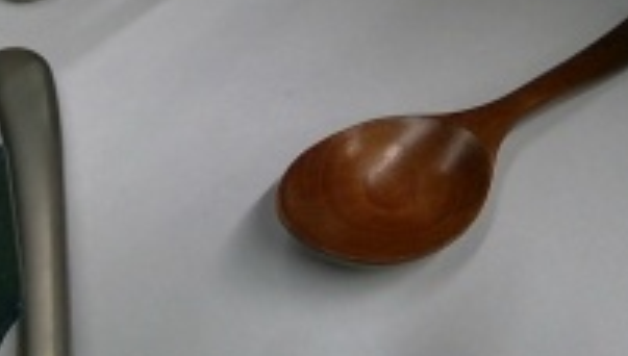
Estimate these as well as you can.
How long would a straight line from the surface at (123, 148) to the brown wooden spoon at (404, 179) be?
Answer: I get 0.077 metres.
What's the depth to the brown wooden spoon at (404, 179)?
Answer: Estimated at 0.178 metres.
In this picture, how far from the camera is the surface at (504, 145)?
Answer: About 0.206 metres.
